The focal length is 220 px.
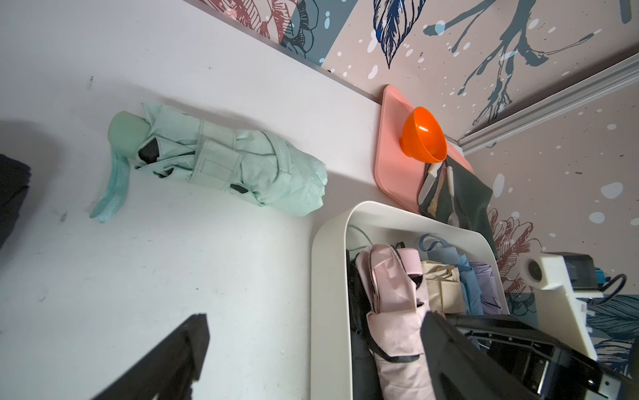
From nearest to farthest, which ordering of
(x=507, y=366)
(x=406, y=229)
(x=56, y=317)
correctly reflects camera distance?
1. (x=56, y=317)
2. (x=507, y=366)
3. (x=406, y=229)

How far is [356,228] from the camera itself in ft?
1.04

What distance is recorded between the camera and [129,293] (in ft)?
0.58

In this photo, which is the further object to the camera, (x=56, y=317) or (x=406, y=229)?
(x=406, y=229)

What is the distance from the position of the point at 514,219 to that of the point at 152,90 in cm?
84.7

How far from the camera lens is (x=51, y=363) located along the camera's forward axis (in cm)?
14.6

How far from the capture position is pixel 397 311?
0.600ft

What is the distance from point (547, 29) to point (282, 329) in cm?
69.9

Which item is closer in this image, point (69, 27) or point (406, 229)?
point (69, 27)

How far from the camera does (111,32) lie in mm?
226

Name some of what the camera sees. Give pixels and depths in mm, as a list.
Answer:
- mint umbrella [221,162]: 189 mm

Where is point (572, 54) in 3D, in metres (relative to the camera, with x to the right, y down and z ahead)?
(0.580, -0.296, 0.502)

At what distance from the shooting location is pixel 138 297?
179mm

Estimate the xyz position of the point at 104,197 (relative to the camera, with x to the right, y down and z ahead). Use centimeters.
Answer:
(-17.4, 0.1, 18.4)

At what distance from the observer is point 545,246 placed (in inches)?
22.46

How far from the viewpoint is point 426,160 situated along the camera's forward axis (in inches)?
17.36

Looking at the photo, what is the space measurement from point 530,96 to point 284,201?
2.580ft

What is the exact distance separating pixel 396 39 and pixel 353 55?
0.278ft
